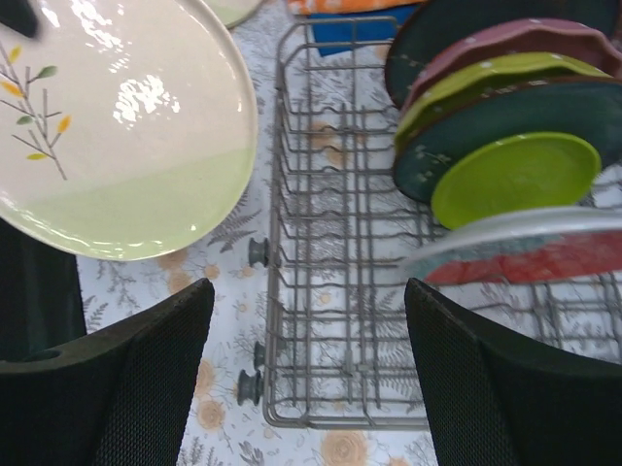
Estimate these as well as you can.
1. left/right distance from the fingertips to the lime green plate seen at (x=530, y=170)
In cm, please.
20.6 cm right
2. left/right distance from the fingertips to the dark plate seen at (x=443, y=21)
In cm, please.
12.1 cm right
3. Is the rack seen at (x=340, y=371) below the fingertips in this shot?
yes
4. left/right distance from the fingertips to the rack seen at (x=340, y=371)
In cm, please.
3.2 cm right
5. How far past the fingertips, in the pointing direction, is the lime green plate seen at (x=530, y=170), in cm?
approx. 19.7 cm
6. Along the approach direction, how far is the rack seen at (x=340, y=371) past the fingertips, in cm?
approx. 6.8 cm
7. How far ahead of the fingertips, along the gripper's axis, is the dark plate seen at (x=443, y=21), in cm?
approx. 29.3 cm
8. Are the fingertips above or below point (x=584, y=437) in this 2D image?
above
